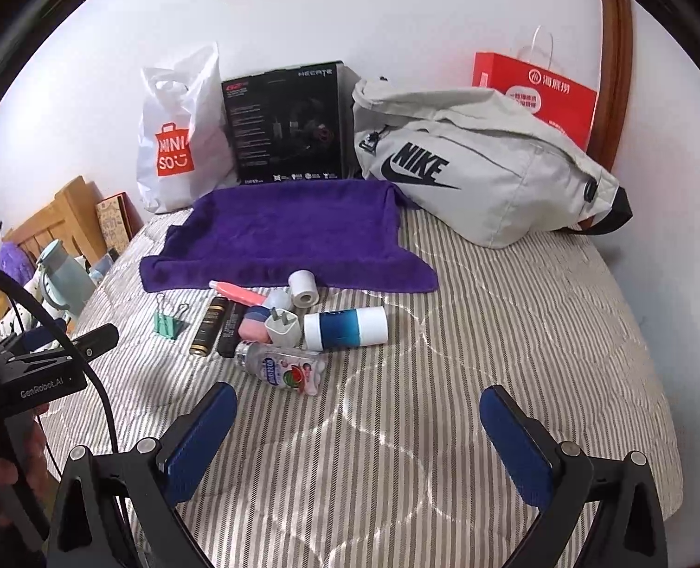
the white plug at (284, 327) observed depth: 10.4 inches
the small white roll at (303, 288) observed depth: 11.7 inches
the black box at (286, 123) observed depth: 17.4 inches
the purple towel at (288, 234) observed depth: 16.0 inches
